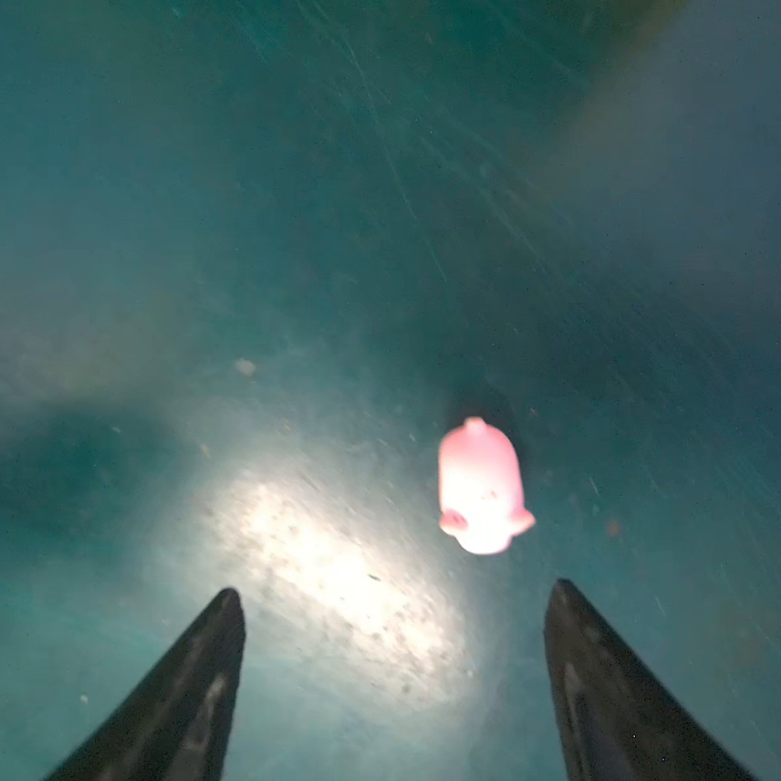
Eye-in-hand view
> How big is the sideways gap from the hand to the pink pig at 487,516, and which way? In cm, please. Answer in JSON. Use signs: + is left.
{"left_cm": -3.8}
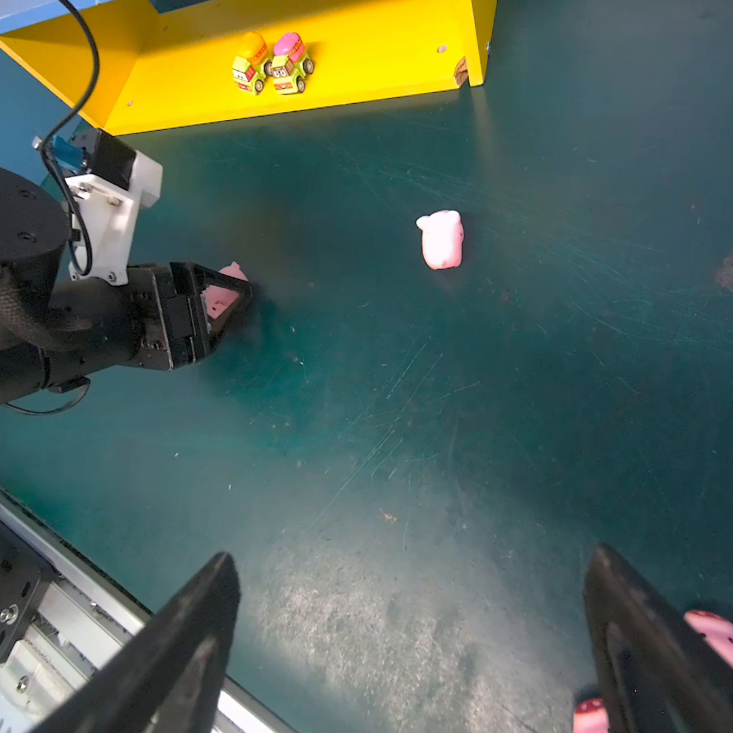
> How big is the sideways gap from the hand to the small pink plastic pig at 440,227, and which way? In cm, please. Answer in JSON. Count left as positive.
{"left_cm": -3.3}
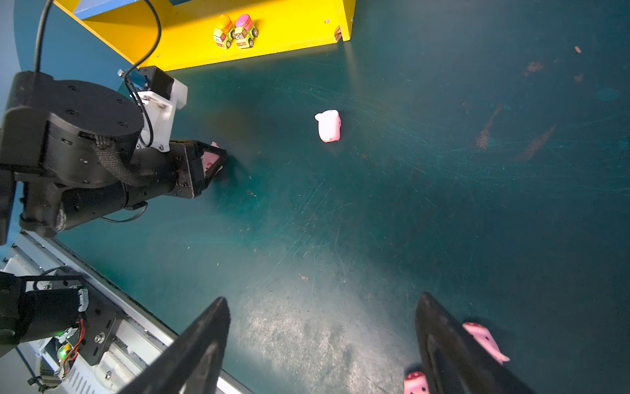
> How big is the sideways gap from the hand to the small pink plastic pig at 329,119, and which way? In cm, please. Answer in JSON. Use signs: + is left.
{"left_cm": -2.0}
